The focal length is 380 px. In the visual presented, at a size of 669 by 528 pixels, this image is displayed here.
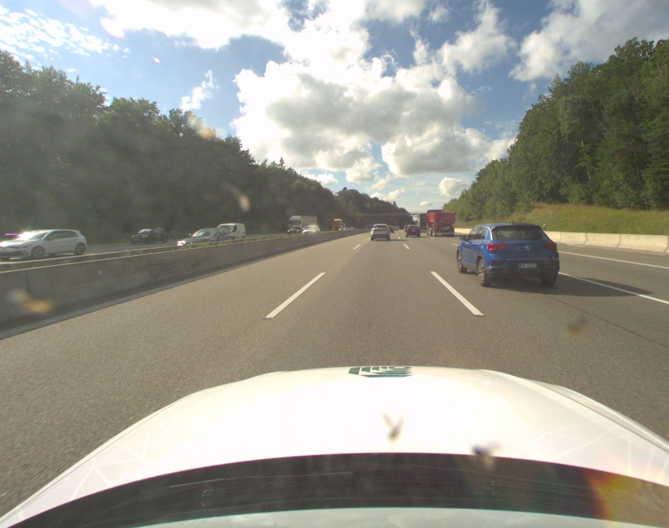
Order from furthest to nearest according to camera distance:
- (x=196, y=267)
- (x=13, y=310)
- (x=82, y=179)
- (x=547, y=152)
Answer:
(x=82, y=179)
(x=547, y=152)
(x=196, y=267)
(x=13, y=310)

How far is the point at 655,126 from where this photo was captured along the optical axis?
3184cm

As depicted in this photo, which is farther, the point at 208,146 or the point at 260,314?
the point at 208,146

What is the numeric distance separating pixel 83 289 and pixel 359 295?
227 inches

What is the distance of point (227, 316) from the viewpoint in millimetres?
6927

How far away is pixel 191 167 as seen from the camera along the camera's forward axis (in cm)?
7551

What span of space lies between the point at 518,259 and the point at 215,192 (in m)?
81.1

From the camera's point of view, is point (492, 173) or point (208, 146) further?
point (208, 146)

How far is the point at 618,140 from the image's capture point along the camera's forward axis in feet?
127

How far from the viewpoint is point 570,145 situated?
54.2 metres

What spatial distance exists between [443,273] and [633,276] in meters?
5.13

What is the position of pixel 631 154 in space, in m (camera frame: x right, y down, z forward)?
(34.75, -12.55, 40.00)

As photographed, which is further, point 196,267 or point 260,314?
point 196,267

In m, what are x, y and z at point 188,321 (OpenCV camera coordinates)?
(-2.32, 0.89, 6.61)

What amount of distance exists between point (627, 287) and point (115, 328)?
1009 cm

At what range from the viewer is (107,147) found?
178 ft

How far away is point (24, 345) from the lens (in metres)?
5.65

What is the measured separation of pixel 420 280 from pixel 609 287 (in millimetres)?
4447

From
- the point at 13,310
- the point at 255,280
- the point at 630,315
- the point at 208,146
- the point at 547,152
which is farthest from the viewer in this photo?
the point at 208,146

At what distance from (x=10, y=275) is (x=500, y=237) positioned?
357 inches

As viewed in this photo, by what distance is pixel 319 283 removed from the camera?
10.3 m

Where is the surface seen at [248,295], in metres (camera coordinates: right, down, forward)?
(-1.81, 0.64, 8.68)

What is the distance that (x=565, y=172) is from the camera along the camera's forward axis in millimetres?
53840
